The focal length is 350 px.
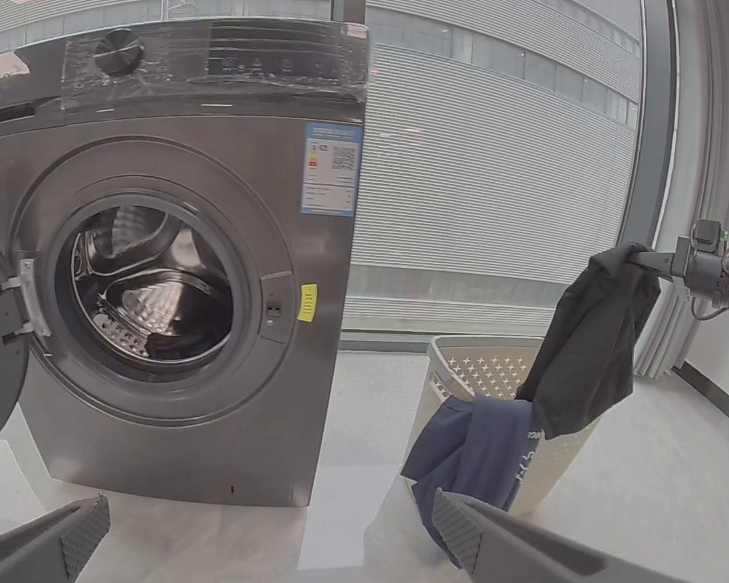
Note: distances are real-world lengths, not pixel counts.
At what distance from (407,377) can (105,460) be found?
984 millimetres

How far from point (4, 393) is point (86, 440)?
199 millimetres

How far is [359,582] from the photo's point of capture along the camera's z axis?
1.691 feet

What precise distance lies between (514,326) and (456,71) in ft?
3.615

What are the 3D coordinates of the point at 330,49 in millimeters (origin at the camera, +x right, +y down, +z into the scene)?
(-23, -281, 362)

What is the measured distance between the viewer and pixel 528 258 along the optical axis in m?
1.515

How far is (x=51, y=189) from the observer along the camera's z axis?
1.078 ft

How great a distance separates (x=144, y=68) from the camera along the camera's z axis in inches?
12.16

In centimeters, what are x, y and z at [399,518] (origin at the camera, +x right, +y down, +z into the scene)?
(10.0, 48.7, 67.5)

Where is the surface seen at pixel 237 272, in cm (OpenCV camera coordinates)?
(-16.4, -2.7, 43.1)

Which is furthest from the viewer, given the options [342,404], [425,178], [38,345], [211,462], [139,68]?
[425,178]

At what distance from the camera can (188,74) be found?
0.326 meters

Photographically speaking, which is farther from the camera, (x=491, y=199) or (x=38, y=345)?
(x=491, y=199)

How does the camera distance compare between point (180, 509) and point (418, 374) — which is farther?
point (418, 374)

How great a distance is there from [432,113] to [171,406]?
1213 mm

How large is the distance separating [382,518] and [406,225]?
97.3cm

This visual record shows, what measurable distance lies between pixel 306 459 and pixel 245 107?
1.859 ft

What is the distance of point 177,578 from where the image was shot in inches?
16.61

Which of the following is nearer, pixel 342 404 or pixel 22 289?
pixel 22 289

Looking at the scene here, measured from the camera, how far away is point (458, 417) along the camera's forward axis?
0.557 metres

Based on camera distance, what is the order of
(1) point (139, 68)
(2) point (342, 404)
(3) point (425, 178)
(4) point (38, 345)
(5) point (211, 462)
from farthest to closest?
(3) point (425, 178) → (2) point (342, 404) → (5) point (211, 462) → (4) point (38, 345) → (1) point (139, 68)

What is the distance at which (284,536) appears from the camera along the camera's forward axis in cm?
57.1

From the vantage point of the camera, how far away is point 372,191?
122.9cm
